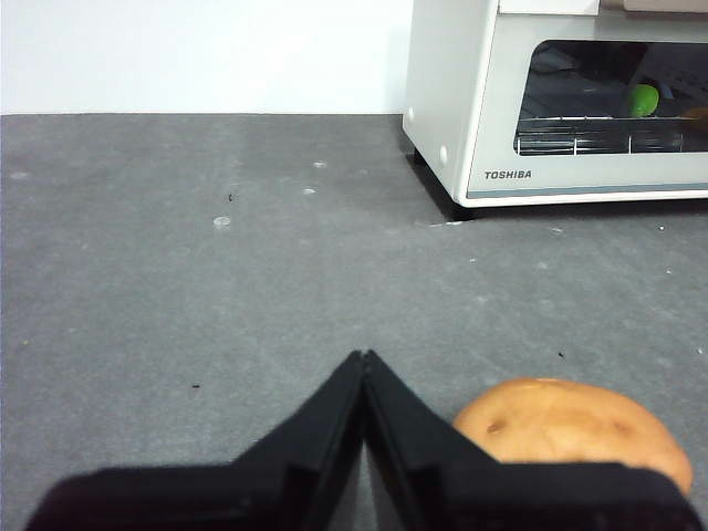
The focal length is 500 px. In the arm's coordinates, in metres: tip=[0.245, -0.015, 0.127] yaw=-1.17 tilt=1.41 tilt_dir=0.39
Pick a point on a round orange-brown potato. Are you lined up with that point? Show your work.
Round orange-brown potato: at (529, 419)
Where the gripper would land if it went straight down: below the image
Offset right in the image ≈ 0.066 m
Offset up in the image ≈ 0.047 m
Image right, in the arm's axes = (cos(yaw), sin(yaw)) = (cos(-1.17), sin(-1.17)) = (0.390, -0.921)
Image up, in the arm's axes = (-sin(yaw), cos(yaw)) = (0.921, 0.390)
Move = offset right × image right + offset up × image up = 0.066 × (0.390, -0.921) + 0.047 × (0.921, 0.390) = (0.069, -0.042) m
Goal = tip + move = (0.245, -0.015) + (0.069, -0.042) = (0.314, -0.057) m
Length of the move = √(0.069² + (-0.042)²) = 0.081 m
Lined up (within 0.02 m)? 0.081 ≥ 0.02, so no
